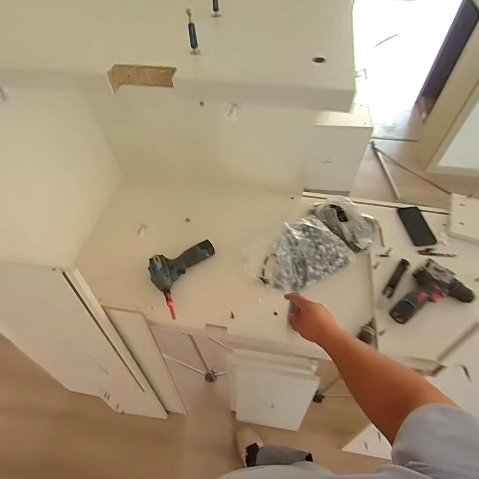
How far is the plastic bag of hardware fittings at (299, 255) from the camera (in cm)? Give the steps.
Edge pixels: (320, 220), (263, 285)
Physical size parallel to the image plane ≈ 25.2 cm
Apparent size = √((320 - 263)² + (285 - 220)²) = 86 px
Focal length ≈ 290 px
Distance = focal length · physical size / apparent size = 290 · 25.2 / 86 = 85.0 cm
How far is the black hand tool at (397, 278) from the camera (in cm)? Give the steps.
Edge pixels: (407, 259), (384, 297)
Physical size parallel to the image plane ≈ 12.7 cm
Apparent size = √((407 - 384)² + (297 - 259)²) = 44 px
Distance = focal length · physical size / apparent size = 290 · 12.7 / 44 = 83.7 cm
